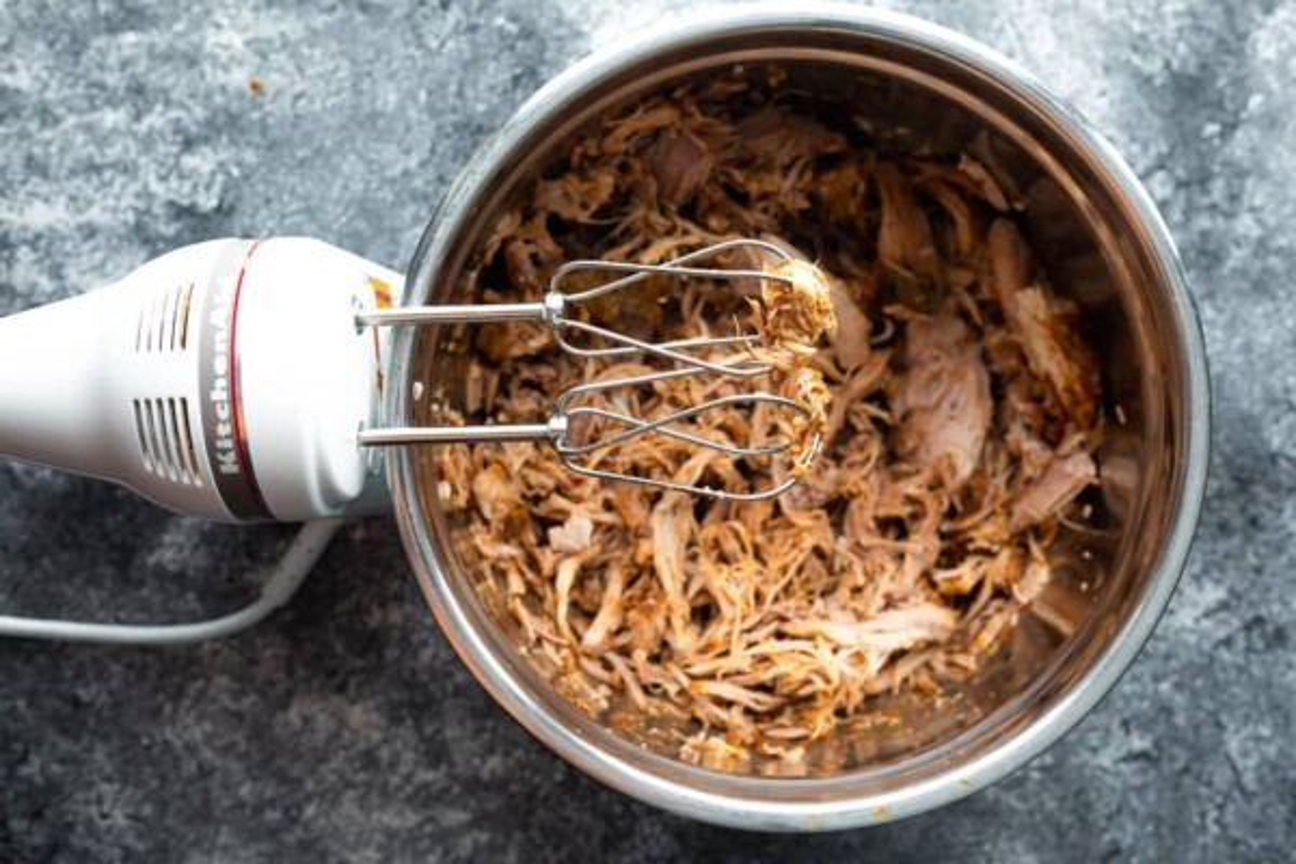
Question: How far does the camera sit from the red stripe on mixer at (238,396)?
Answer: 59.0 centimetres

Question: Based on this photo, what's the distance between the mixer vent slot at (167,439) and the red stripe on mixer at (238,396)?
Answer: 2.7 centimetres

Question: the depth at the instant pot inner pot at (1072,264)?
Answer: 67.3 centimetres

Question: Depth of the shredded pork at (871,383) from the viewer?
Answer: 70.3 centimetres

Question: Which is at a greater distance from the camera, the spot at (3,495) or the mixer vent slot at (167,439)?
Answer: The spot at (3,495)

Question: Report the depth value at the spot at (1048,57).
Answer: 71.1 centimetres

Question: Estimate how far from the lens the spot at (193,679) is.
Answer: 71.1 centimetres

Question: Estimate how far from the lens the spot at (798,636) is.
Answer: 68.8 centimetres

